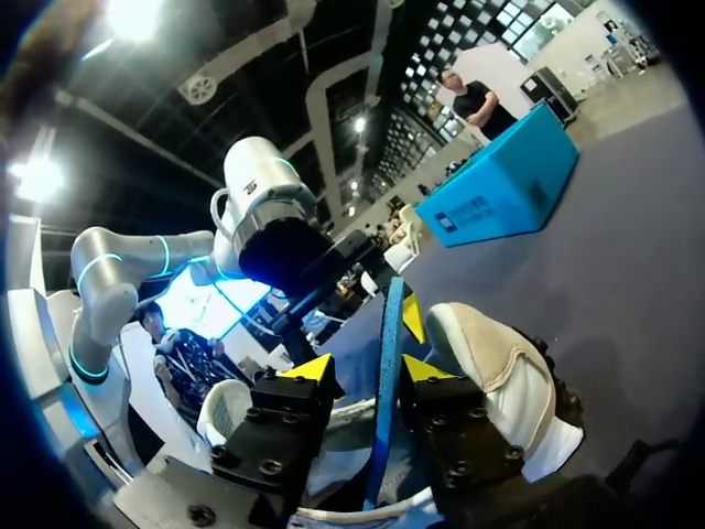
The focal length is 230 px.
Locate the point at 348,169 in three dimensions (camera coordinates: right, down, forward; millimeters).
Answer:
(-672, -3533, 7498)

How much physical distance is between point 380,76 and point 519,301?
7.603 m

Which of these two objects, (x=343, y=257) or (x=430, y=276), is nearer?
(x=343, y=257)

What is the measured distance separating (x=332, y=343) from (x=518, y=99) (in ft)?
18.478

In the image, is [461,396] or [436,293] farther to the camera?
[436,293]

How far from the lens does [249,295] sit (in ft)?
5.570

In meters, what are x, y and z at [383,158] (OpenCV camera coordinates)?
(0.555, -3.943, 7.430)

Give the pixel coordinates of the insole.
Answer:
(386, 365)

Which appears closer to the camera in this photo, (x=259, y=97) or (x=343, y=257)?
(x=343, y=257)

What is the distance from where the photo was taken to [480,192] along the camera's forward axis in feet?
1.143

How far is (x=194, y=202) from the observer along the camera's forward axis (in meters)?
4.504

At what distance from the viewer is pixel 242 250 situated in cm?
15.4

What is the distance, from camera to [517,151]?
27.4cm

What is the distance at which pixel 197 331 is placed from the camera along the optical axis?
4.820 ft

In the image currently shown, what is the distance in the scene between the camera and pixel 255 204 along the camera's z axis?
8.81 inches

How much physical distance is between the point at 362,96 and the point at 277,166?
24.088 feet

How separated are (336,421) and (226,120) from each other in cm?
572.5

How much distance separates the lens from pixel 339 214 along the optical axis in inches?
290.44
